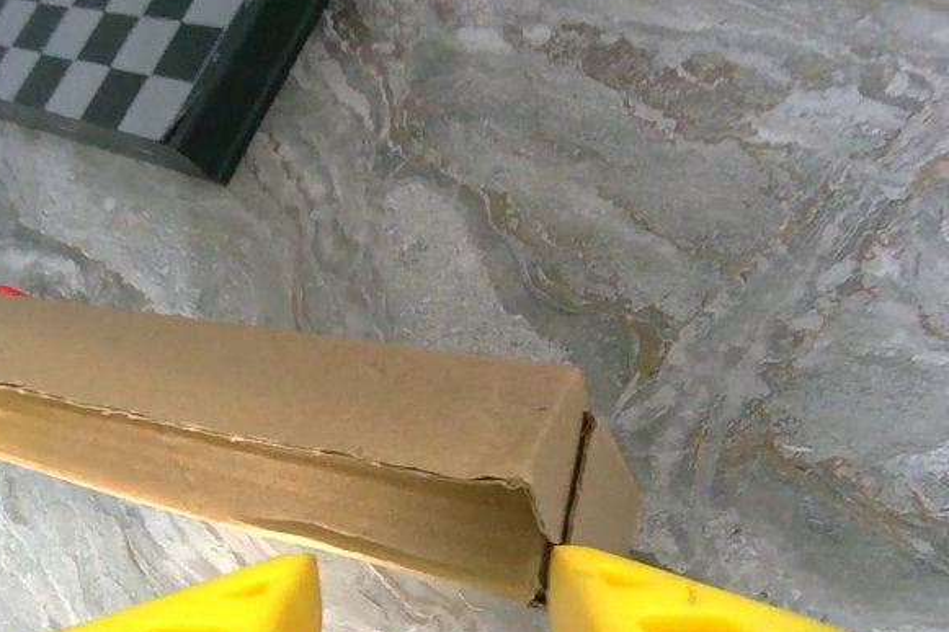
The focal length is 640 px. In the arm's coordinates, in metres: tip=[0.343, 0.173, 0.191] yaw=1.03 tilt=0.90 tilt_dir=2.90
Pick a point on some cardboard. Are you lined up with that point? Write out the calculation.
Cardboard: pixel (443, 462)
Where the gripper would land if lowered straight down: (486, 587)
Error right in the picture ≈ -0.001 m
Error up in the picture ≈ 0.019 m
Picture right, in the arm's axes = (cos(yaw), sin(yaw)) = (cos(1.03), sin(1.03)) = (0.515, 0.857)
Picture up, in the arm's axes = (-sin(yaw), cos(yaw)) = (-0.857, 0.515)
Move = error right × picture right + error up × picture up = -0.001 × (0.515, 0.857) + 0.019 × (-0.857, 0.515) = (-0.017, 0.009) m
Goal = tip + move = (0.343, 0.173) + (-0.017, 0.009) = (0.326, 0.182) m
Distance to move = √((-0.017)² + 0.009²) = 0.019 m
Lined up (within 0.02 m)? 0.019 < 0.02, so yes
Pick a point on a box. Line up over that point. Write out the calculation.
Box: pixel (152, 54)
Where the gripper would land if lowered straight down: (486, 587)
Error right in the picture ≈ -0.223 m
Error up in the picture ≈ 0.315 m
Picture right, in the arm's axes = (cos(yaw), sin(yaw)) = (cos(1.03), sin(1.03)) = (0.515, 0.857)
Picture up, in the arm's axes = (-sin(yaw), cos(yaw)) = (-0.857, 0.515)
Move = error right × picture right + error up × picture up = -0.223 × (0.515, 0.857) + 0.315 × (-0.857, 0.515) = (-0.385, -0.029) m
Goal = tip + move = (0.343, 0.173) + (-0.385, -0.029) = (-0.042, 0.144) m
Distance to move = √((-0.385)² + (-0.029)²) = 0.386 m
Lined up to begin with (within 0.02 m)? 0.386 ≥ 0.02, so no
